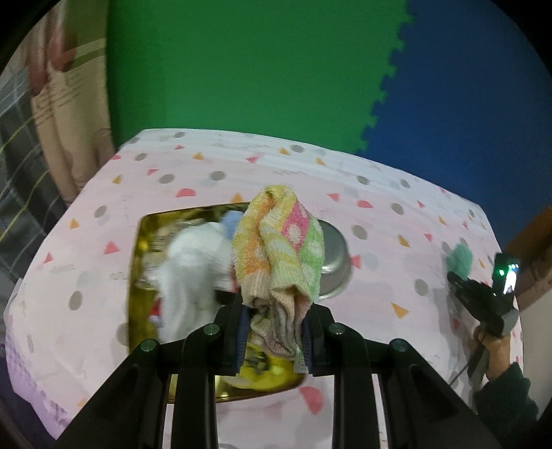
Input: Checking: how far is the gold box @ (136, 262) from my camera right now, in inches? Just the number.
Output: 9.0
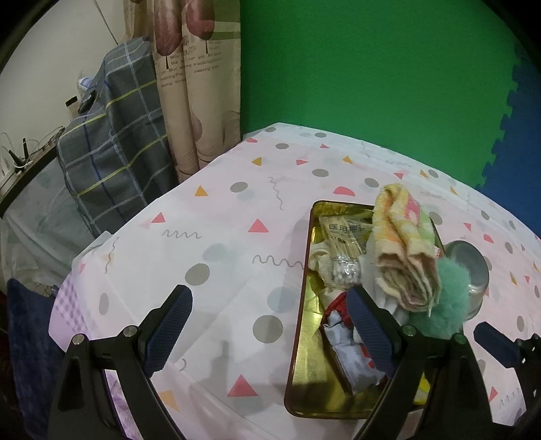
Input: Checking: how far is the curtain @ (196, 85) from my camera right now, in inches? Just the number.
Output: 14.5
